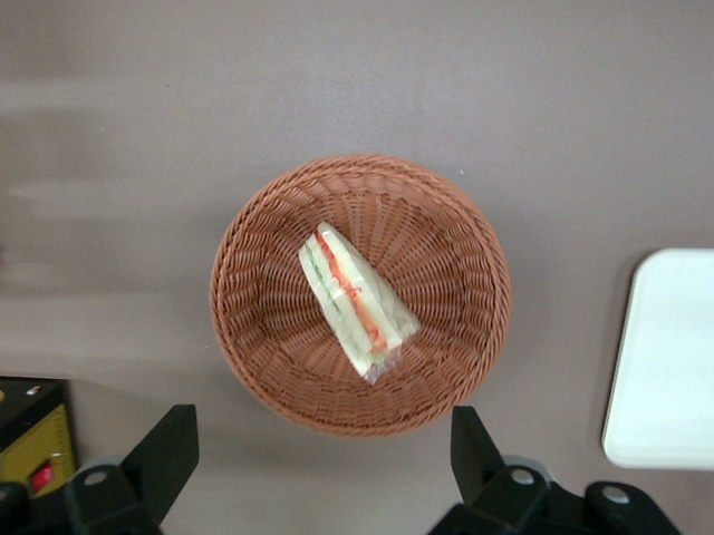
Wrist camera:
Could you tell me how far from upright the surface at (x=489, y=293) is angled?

about 25°

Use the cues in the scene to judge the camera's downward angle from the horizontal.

about 75°

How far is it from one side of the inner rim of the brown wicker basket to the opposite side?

about 0.274 meters

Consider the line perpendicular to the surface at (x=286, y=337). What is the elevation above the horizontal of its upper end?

about 86°

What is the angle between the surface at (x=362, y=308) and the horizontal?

about 41°

